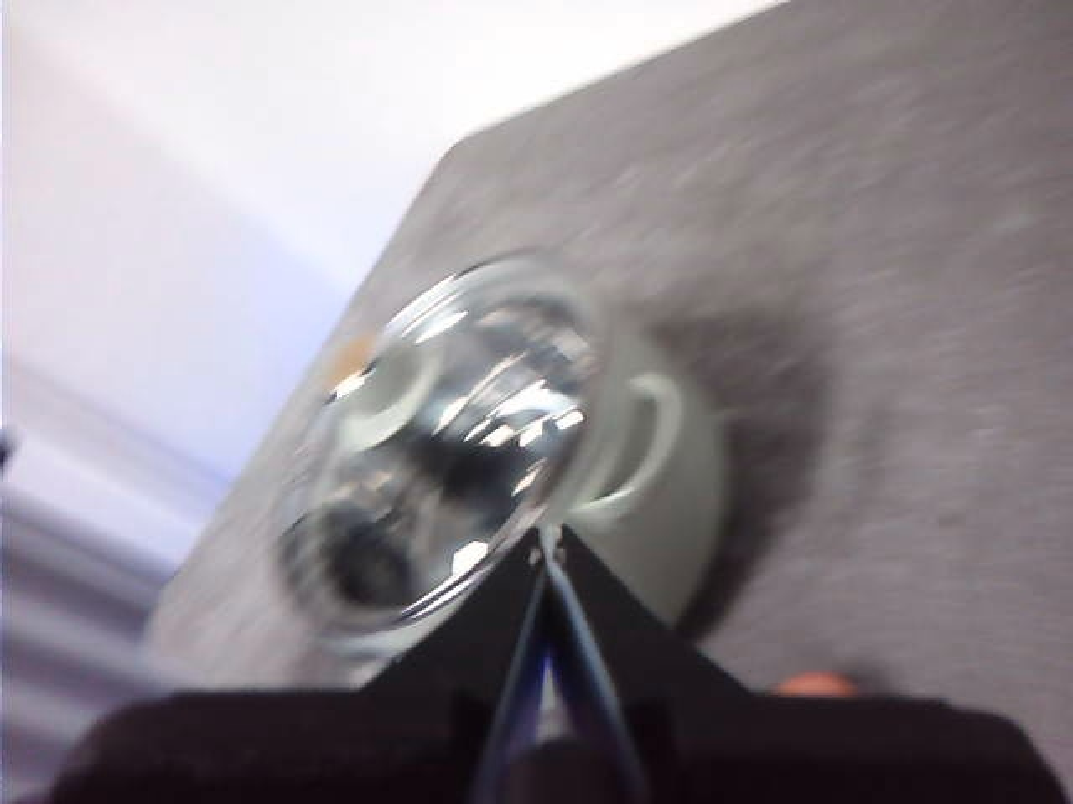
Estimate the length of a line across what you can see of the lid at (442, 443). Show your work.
True size ≈ 22.1 cm
Edges: (305, 606), (572, 291)
Size in pixels = √((572 - 305)² + (606 - 291)²) = 413 px
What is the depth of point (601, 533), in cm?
33.8
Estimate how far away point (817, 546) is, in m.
0.381
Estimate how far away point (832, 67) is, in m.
0.605
